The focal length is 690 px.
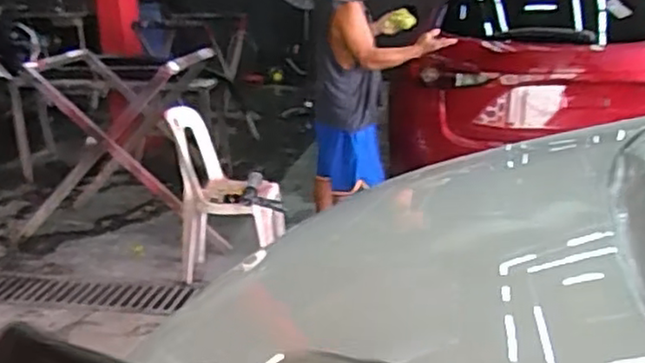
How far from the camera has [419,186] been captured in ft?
4.467

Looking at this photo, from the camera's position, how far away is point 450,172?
1.401m

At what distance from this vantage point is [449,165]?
1376mm

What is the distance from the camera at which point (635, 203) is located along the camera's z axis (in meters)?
0.778
